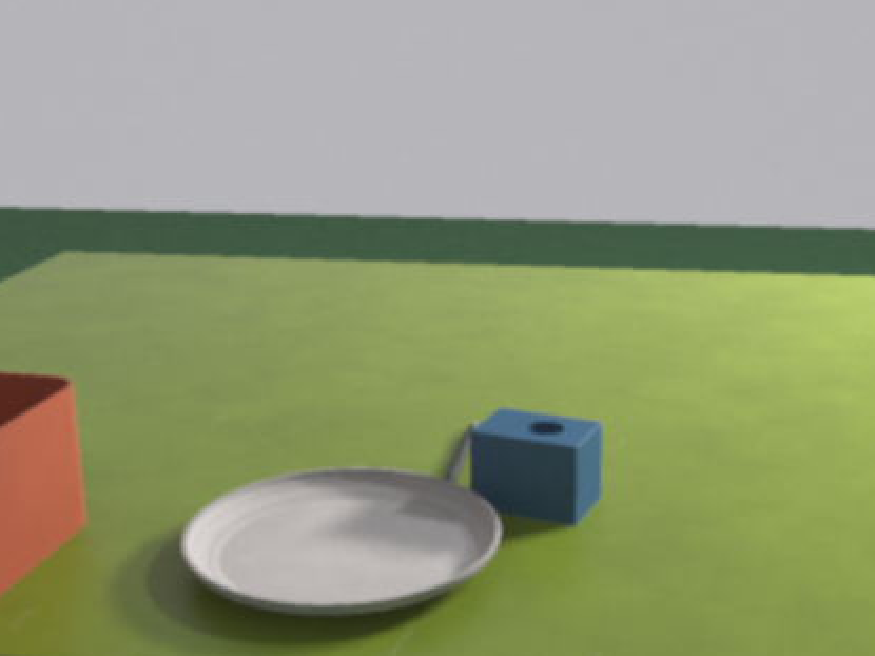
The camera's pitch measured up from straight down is 74 deg.
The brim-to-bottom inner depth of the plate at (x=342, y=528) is 13 millimetres.
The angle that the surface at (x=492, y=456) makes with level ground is 90 deg.
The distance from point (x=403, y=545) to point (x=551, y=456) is 102 millimetres.
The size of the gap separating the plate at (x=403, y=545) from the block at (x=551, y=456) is 9 millimetres.
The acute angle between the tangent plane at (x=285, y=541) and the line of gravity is 90 deg.
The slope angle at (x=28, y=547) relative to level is 90 deg.
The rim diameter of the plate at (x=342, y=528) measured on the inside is 173 millimetres.
